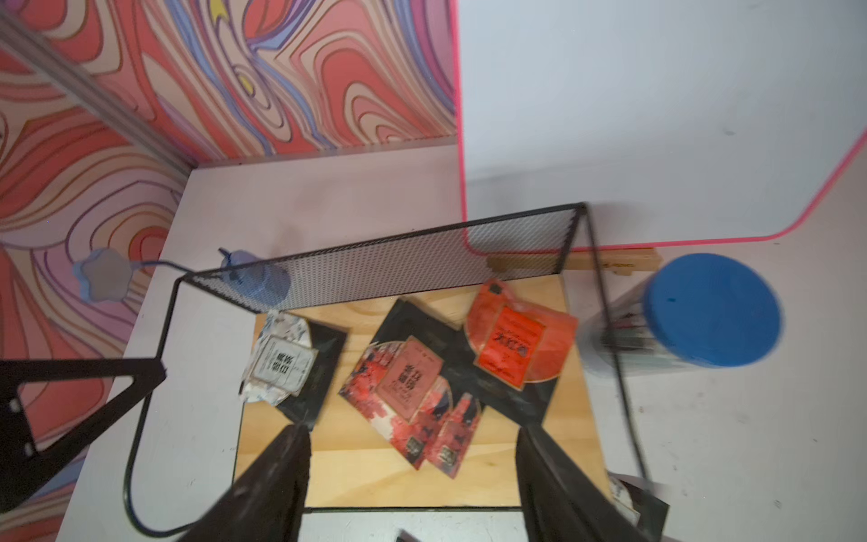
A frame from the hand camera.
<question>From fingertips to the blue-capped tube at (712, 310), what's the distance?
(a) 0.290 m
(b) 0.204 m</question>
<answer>(b) 0.204 m</answer>
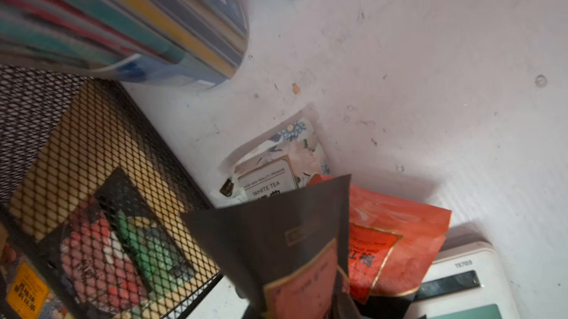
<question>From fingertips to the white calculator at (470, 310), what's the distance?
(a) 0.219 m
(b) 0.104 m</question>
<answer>(b) 0.104 m</answer>
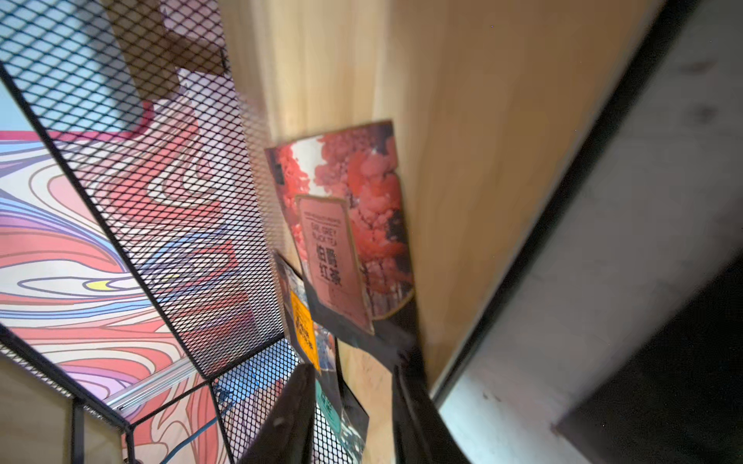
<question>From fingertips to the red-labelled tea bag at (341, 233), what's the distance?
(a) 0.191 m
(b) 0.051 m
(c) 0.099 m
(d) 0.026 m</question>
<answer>(b) 0.051 m</answer>
